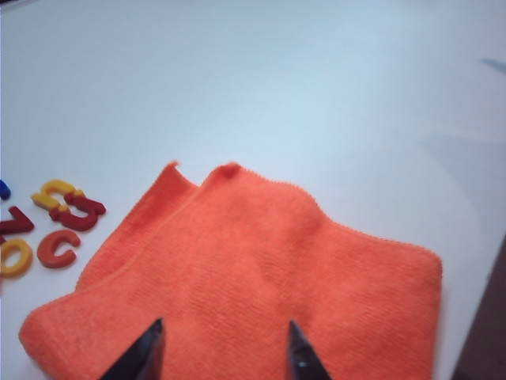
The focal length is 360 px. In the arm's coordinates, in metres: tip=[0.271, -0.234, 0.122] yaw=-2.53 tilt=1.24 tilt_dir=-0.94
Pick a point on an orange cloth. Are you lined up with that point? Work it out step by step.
Orange cloth: at (247, 257)
Going straight down, the gripper lands: below the picture
Offset right in the picture ≈ -0.003 m
Offset up in the picture ≈ 0.069 m
Picture right, in the arm's axes = (cos(yaw), sin(yaw)) = (cos(-2.53), sin(-2.53)) = (-0.819, -0.574)
Picture up, in the arm's axes = (-sin(yaw), cos(yaw)) = (0.574, -0.819)
Move = offset right × picture right + offset up × picture up = -0.003 × (-0.819, -0.574) + 0.069 × (0.574, -0.819) = (0.042, -0.055) m
New position = tip + move = (0.271, -0.234) + (0.042, -0.055) = (0.313, -0.289) m
Distance to move = √(0.042² + (-0.055)²) = 0.069 m
Lined up (within 0.02 m)? 0.069 ≥ 0.02, so no
